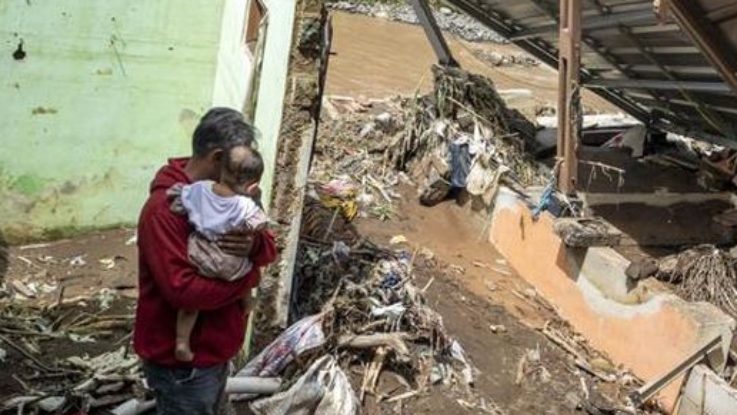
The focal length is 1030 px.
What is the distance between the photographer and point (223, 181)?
4147 mm

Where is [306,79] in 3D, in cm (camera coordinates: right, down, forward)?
(-36, -78, 633)

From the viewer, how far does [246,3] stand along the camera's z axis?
8.07m

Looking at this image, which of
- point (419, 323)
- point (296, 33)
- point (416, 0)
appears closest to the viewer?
point (296, 33)

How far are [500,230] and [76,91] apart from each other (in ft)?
13.1

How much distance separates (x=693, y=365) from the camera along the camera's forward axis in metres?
7.27

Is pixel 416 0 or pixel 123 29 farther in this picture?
pixel 416 0

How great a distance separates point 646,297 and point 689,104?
336cm

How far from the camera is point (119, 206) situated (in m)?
9.66

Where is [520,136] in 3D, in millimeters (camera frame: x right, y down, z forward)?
(1651, -772, 11093)

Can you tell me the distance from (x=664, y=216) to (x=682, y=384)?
127 inches

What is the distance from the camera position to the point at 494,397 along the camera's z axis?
24.0ft

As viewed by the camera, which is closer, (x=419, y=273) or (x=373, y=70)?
(x=419, y=273)

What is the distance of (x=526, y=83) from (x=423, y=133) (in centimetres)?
835

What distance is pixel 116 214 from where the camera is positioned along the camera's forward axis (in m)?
9.71

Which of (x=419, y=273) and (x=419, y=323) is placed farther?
(x=419, y=273)

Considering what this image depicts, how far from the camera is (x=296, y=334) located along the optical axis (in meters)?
6.84

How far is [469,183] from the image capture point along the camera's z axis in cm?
1035

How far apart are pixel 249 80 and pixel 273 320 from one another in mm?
1776

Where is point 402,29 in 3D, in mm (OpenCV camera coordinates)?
(712, -3728, 21518)

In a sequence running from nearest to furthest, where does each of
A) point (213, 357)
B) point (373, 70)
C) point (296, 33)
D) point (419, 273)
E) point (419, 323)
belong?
point (213, 357) → point (296, 33) → point (419, 323) → point (419, 273) → point (373, 70)

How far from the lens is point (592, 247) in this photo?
845 cm

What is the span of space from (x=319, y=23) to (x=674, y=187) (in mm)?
5867
